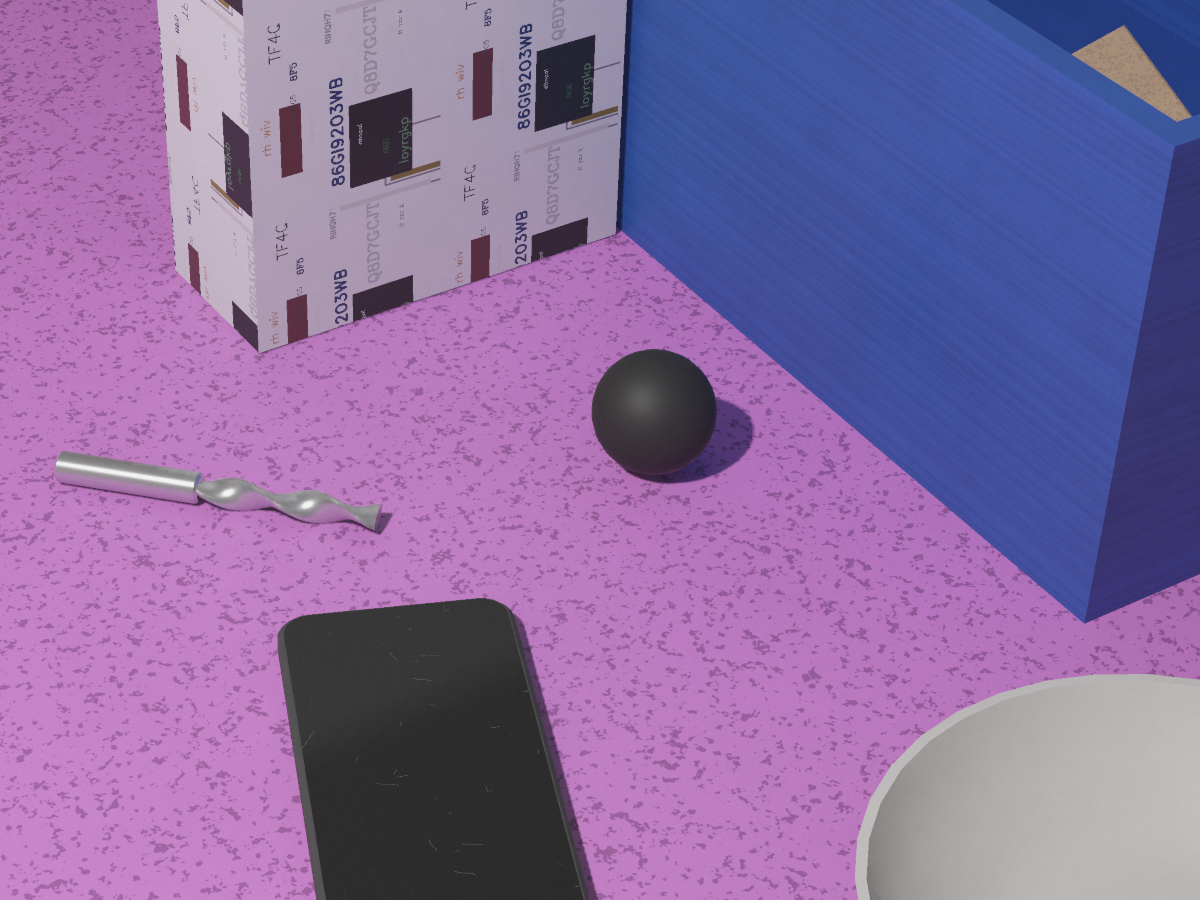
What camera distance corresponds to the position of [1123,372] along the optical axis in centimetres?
77.9

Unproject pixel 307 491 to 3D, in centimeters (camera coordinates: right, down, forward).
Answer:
(-9.3, 1.3, 85.7)

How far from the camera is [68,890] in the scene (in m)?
0.726

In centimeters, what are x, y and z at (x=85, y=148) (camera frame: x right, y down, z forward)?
(-19.9, -11.7, 104.0)

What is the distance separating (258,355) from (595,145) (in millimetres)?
146

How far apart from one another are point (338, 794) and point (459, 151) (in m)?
0.276

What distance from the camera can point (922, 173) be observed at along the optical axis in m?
0.833

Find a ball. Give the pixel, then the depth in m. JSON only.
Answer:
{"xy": [654, 411], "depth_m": 0.858}

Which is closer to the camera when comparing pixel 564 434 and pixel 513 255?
pixel 564 434

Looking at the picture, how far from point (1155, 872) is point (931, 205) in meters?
0.220

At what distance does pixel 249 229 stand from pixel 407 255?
6.7 centimetres

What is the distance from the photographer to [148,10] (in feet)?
3.718

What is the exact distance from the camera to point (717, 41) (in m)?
0.910

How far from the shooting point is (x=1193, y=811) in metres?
0.751

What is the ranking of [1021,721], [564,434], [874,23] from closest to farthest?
[1021,721], [874,23], [564,434]

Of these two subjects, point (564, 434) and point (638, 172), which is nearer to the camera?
point (564, 434)

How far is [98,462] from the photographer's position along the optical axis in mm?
863

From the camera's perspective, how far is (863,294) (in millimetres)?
881
